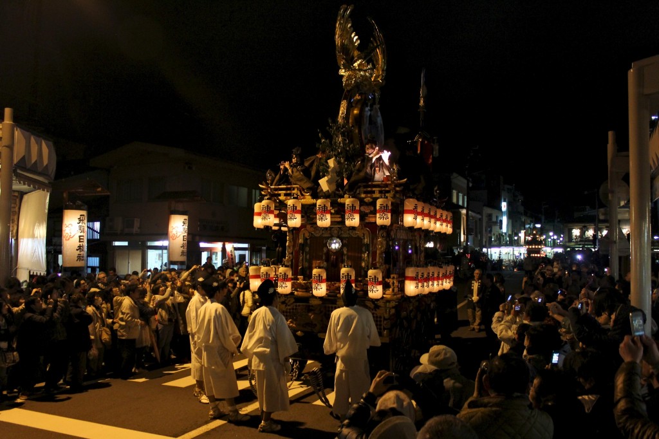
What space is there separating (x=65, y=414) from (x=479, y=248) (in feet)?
140

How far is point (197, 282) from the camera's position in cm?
797

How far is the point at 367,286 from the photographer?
9.60m

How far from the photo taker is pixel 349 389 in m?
6.95

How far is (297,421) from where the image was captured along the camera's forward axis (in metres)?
7.32

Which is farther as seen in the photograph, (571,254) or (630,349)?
(571,254)

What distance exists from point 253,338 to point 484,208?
46.7 metres

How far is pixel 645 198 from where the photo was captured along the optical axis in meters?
6.35

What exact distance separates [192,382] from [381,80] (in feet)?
26.5

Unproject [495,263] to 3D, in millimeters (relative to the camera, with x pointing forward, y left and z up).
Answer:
(39250, -13621, -3609)

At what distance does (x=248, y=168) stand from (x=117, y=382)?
19.6m

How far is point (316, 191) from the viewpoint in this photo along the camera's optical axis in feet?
34.6

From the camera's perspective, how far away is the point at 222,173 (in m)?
26.9

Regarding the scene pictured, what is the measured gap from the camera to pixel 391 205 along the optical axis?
9758 mm

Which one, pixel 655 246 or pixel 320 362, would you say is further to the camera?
pixel 655 246

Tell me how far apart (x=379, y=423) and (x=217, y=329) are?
188 inches

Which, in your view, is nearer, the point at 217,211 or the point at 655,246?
the point at 655,246

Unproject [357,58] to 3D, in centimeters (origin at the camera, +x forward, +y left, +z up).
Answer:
(1165, -68, 390)

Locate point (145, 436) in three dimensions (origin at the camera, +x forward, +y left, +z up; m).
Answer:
(6.59, 2.54, -2.98)

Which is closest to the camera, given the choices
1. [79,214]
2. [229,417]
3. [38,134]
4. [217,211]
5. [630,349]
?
[630,349]

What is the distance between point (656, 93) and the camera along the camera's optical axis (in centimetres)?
620

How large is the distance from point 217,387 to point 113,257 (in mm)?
21664

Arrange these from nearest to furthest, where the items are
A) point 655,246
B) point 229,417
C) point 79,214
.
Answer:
point 229,417 < point 79,214 < point 655,246
